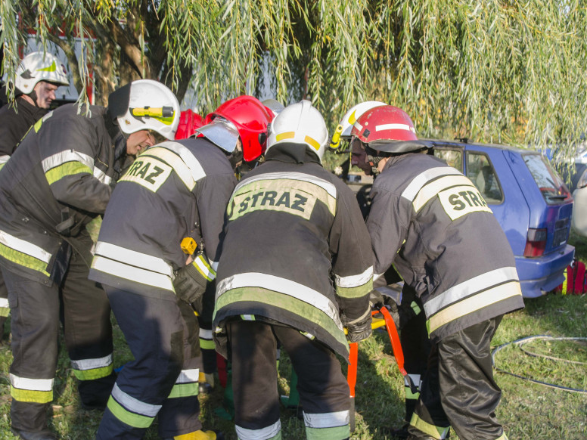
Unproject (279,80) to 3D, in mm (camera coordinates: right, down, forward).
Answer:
(-103, -1017, 4254)

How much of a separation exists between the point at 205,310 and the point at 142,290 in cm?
73

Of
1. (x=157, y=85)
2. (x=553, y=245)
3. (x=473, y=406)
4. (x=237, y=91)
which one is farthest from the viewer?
(x=553, y=245)

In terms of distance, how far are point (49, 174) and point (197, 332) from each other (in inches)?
46.3

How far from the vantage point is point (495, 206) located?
528cm

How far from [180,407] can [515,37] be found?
13.5 ft

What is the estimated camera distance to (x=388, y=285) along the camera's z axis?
363 centimetres

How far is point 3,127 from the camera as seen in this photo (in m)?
4.55

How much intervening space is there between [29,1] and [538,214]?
177 inches

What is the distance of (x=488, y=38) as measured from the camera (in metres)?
4.69

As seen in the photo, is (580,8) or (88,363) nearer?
(88,363)

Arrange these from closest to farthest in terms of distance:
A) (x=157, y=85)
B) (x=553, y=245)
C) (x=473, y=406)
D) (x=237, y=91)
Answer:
(x=473, y=406) < (x=157, y=85) < (x=237, y=91) < (x=553, y=245)

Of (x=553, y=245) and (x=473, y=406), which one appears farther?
(x=553, y=245)

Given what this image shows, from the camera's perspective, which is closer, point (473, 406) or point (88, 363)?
point (473, 406)

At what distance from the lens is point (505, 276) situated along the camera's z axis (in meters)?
2.76

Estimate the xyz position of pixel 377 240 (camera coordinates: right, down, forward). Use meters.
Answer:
(0.42, 0.10, 2.91)

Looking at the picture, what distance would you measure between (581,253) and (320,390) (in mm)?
7315

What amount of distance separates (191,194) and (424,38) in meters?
2.70

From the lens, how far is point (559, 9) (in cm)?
524

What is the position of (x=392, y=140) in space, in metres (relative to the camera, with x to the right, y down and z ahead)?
(0.54, -0.43, 3.16)

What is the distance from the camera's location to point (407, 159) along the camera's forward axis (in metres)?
3.05

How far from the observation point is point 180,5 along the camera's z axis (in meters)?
3.78

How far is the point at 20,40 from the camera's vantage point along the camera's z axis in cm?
398
